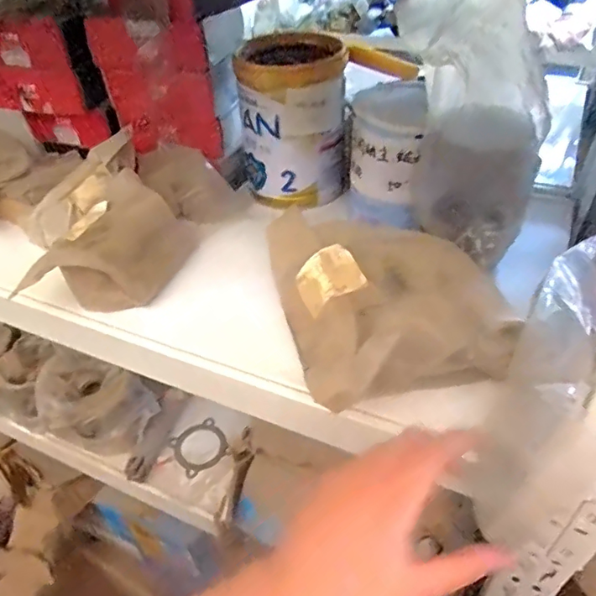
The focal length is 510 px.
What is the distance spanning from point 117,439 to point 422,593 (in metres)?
0.61

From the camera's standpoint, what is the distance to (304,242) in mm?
469

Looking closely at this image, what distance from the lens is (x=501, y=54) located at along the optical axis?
40.4 centimetres

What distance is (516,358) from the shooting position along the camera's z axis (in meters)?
0.36

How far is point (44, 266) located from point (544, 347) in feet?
1.37

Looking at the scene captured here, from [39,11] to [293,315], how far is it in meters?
0.45

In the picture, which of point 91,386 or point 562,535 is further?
point 91,386

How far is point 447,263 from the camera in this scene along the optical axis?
43.0 cm

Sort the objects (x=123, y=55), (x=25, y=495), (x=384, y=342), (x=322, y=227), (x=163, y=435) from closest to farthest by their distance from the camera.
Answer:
(x=384, y=342) < (x=322, y=227) < (x=123, y=55) < (x=163, y=435) < (x=25, y=495)

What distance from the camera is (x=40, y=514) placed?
1.01 m

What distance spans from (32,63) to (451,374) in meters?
0.58

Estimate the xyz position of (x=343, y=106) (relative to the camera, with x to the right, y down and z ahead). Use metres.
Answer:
(0.050, -0.211, 0.563)

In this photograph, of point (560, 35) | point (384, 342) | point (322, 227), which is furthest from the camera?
point (560, 35)

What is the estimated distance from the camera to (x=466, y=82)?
1.405ft

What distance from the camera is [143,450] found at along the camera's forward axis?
0.77 m

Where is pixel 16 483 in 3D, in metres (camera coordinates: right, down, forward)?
(-0.559, 0.368, 1.017)

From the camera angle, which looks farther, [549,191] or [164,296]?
[549,191]

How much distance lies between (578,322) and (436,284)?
0.350ft

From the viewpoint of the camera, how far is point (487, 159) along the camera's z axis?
456 mm

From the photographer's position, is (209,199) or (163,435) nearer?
(209,199)

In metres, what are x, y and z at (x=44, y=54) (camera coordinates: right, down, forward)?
(-0.297, -0.285, 0.600)

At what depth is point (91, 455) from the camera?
2.510 ft

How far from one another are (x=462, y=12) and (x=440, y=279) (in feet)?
0.68
